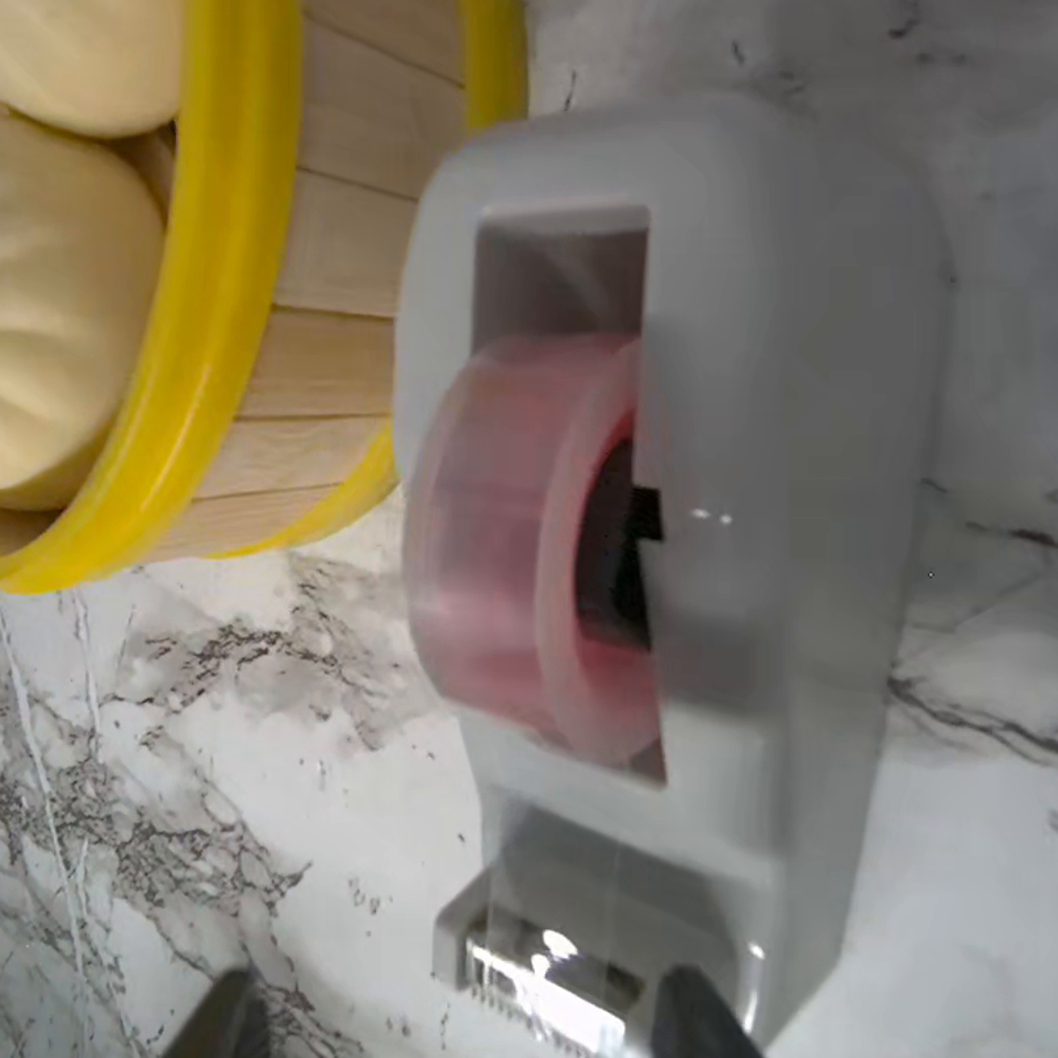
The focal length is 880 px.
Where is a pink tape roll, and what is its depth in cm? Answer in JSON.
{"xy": [514, 542], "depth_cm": 9.1}
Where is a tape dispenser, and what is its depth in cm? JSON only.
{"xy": [803, 447], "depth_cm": 9.2}
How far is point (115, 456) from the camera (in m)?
0.13
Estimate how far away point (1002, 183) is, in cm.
10.9
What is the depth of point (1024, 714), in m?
0.11
